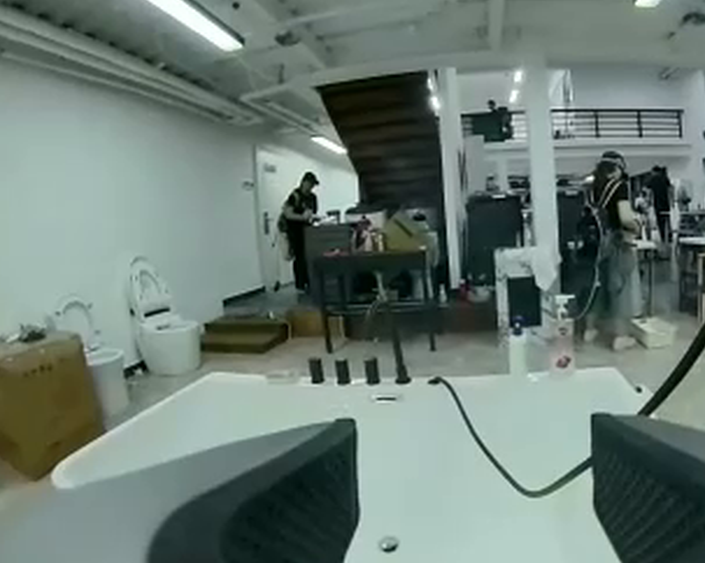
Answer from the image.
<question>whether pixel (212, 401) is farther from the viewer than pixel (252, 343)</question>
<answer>No.</answer>
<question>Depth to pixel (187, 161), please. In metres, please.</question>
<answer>Estimated at 3.71 metres.</answer>
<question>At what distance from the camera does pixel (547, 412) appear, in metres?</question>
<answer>It's 0.87 metres away.</answer>
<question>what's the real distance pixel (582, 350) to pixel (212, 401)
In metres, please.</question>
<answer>I'd say 2.41 metres.</answer>
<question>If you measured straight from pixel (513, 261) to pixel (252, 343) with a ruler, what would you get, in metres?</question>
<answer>Roughly 2.47 metres.</answer>
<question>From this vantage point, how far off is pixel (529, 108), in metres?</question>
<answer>2.61 metres from the camera.</answer>
